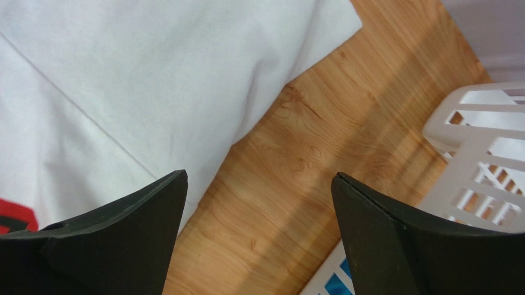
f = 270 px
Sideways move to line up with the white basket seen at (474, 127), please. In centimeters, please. Right by 15.5 cm
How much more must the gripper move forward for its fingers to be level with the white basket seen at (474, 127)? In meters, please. 0.049 m
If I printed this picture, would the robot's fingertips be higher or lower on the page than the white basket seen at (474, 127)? Lower
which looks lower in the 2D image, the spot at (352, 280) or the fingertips The spot at (352, 280)
